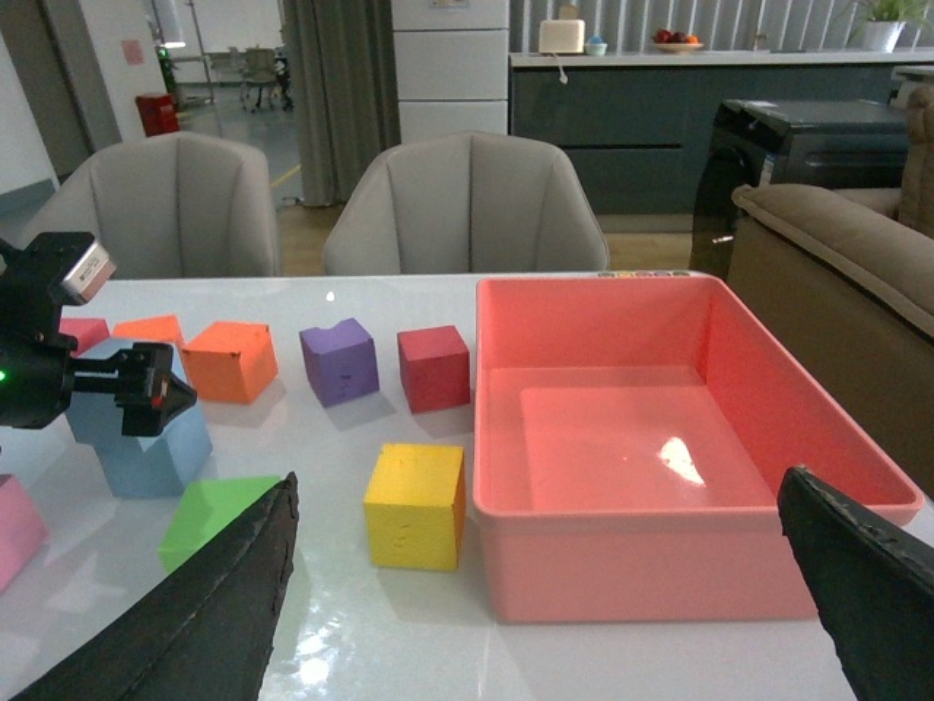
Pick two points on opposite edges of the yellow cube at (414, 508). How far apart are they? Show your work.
Physical size ≈ 8.6 cm
Edges: (414, 444), (414, 568)
Size in the image = 568 − 444 = 124 px
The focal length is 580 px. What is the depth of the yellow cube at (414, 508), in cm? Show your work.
Distance from the camera = focal length × physical size / size in the image = 580 × 8.6 / 124 = 40.2 cm
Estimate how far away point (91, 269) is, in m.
0.35
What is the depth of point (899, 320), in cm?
107.1
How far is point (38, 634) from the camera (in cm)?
37.5
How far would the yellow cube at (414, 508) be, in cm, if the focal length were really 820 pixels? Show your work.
Distance from the camera = focal length × physical size / size in the image = 820 × 8.6 / 124 = 56.9 cm
